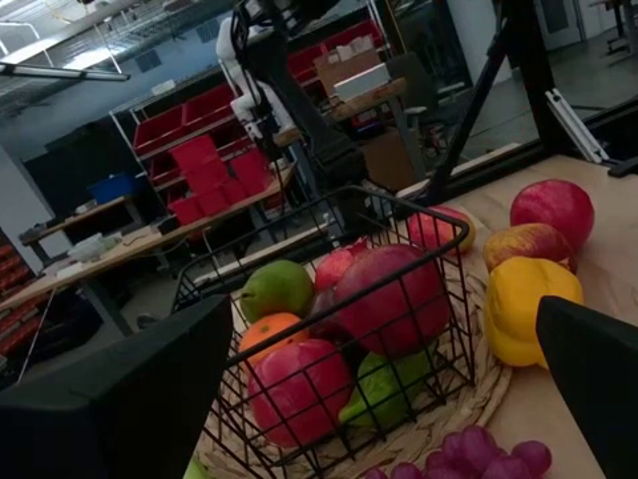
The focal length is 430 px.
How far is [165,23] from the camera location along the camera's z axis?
4.68 m

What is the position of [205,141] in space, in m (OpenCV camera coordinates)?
(-0.545, -0.473, 2.142)

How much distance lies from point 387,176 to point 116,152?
3184mm

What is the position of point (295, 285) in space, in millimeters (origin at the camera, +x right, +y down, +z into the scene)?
(-23, 48, 455)

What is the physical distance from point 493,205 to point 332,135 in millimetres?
283

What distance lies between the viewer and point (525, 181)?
66.6 centimetres

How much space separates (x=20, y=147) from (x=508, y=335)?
5811 mm

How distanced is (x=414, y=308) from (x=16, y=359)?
4.55m

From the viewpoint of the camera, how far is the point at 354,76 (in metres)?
2.43

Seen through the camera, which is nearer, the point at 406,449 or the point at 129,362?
the point at 129,362

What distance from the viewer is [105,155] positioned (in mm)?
4671

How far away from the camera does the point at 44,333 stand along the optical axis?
12.477ft

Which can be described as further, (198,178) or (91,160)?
(91,160)

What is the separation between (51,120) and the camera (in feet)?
16.02

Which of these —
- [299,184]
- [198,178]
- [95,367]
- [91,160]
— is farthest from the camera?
[91,160]

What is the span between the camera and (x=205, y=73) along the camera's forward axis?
172.60 inches

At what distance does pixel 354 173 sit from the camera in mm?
727
